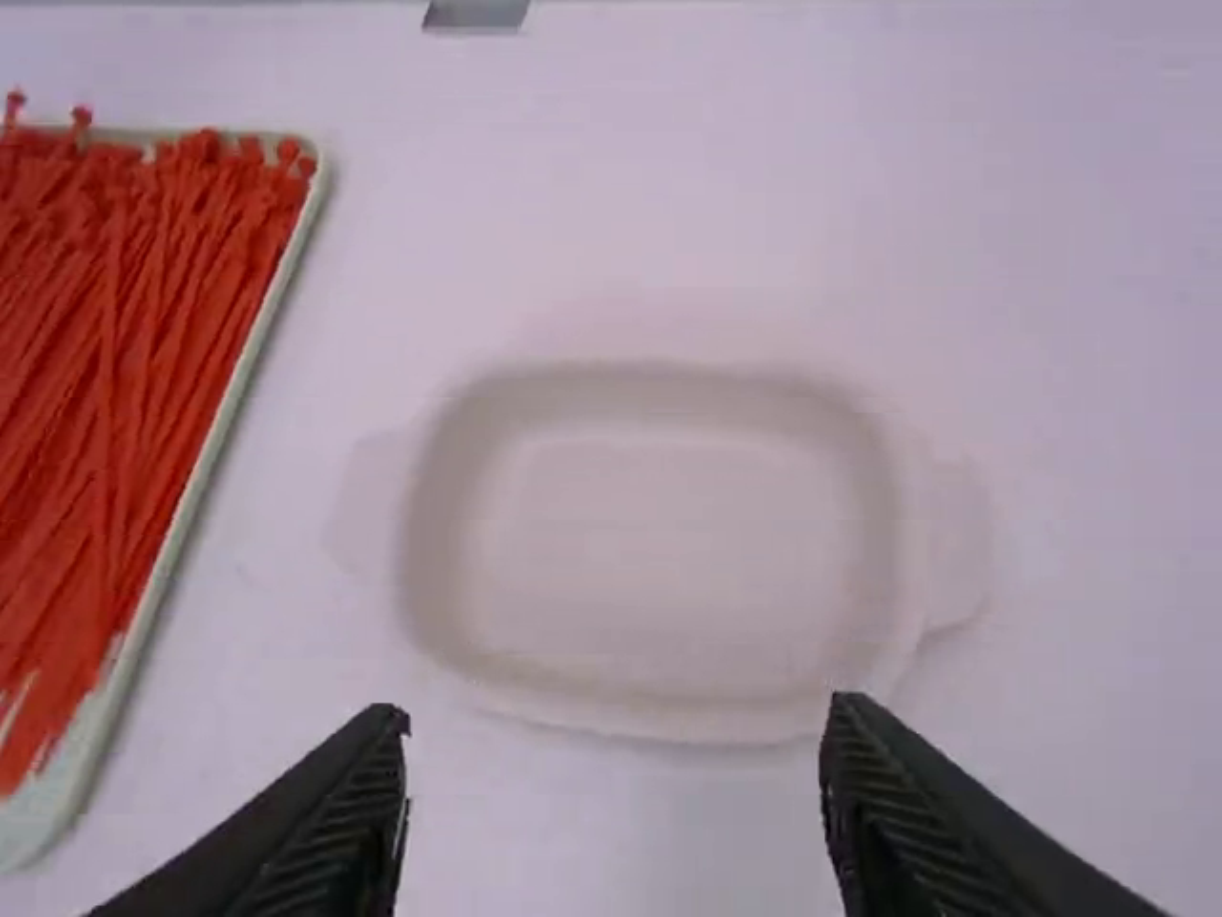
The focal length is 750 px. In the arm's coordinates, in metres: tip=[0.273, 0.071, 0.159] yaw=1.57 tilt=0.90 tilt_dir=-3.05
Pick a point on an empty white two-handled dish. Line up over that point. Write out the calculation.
Empty white two-handled dish: pixel (661, 545)
Spot straight below the gripper: (687, 791)
Error right in the image ≈ -0.006 m
Error up in the image ≈ 0.093 m
Image right, in the arm's axes = (cos(yaw), sin(yaw)) = (cos(1.57), sin(1.57)) = (0.001, 1.000)
Image up, in the arm's axes = (-sin(yaw), cos(yaw)) = (-1.000, 0.001)
Move = error right × image right + error up × image up = -0.006 × (0.001, 1.000) + 0.093 × (-1.000, 0.001) = (-0.093, -0.006) m
Target = tip + move = (0.273, 0.071) + (-0.093, -0.006) = (0.180, 0.065) m
Distance to move = √((-0.093)² + (-0.006)²) = 0.093 m
Lined up before the move (within 0.02 m)? 0.093 ≥ 0.02, so no
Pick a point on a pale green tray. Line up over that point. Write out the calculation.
Pale green tray: pixel (184, 516)
Spot straight below the gripper: (687, 791)
Error right in the image ≈ -0.216 m
Error up in the image ≈ 0.113 m
Image right, in the arm's axes = (cos(yaw), sin(yaw)) = (cos(1.57), sin(1.57)) = (0.001, 1.000)
Image up, in the arm's axes = (-sin(yaw), cos(yaw)) = (-1.000, 0.001)
Move = error right × image right + error up × image up = -0.216 × (0.001, 1.000) + 0.113 × (-1.000, 0.001) = (-0.113, -0.216) m
Target = tip + move = (0.273, 0.071) + (-0.113, -0.216) = (0.160, -0.145) m
Distance to move = √((-0.113)² + (-0.216)²) = 0.244 m
Lined up before the move (within 0.02 m)? 0.244 ≥ 0.02, so no
